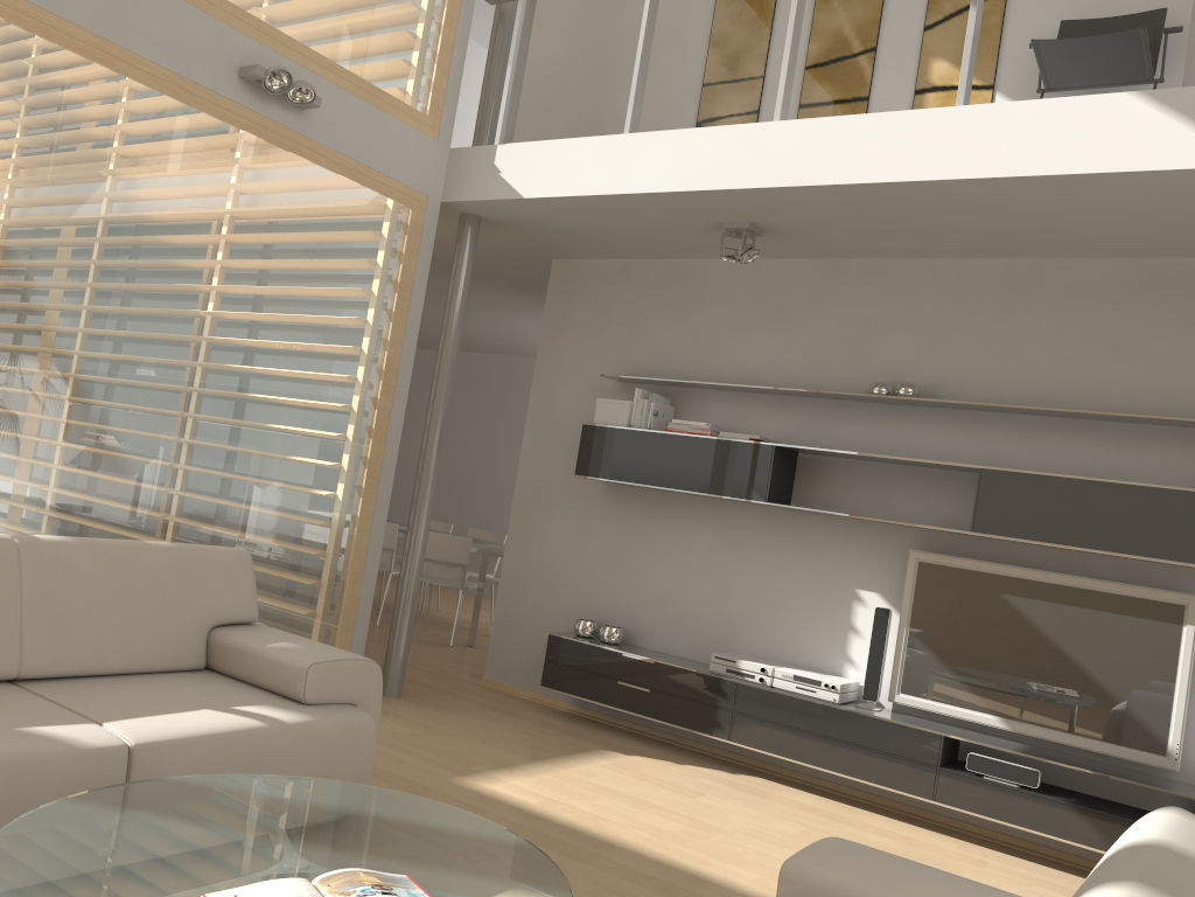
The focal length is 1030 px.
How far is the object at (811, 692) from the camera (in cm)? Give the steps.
Edge pixels: (771, 685), (862, 688)
True span ≈ 44.6 cm
Span in pixels = √((862 − 771)² + (688 − 685)²) = 91 px
Depth = focal length × true span ÷ span in pixels = 1030 × 44.6 ÷ 91 = 504.8 cm
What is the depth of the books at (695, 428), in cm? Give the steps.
Edge pixels: (667, 426), (720, 432)
True span ≈ 29.0 cm
Span in pixels = √((720 − 667)² + (432 − 426)²) = 53 px
Depth = focal length × true span ÷ span in pixels = 1030 × 29.0 ÷ 53 = 563.6 cm
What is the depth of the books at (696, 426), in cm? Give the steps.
Edge pixels: (667, 424), (719, 431)
True span ≈ 28.4 cm
Span in pixels = √((719 − 667)² + (431 − 424)²) = 52 px
Depth = focal length × true span ÷ span in pixels = 1030 × 28.4 ÷ 52 = 562.5 cm
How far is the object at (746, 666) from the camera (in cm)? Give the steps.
Edge pixels: (711, 653), (792, 667)
True span ≈ 41.9 cm
Span in pixels = √((792 − 711)² + (667 − 653)²) = 82 px
Depth = focal length × true span ÷ span in pixels = 1030 × 41.9 ÷ 82 = 526.3 cm
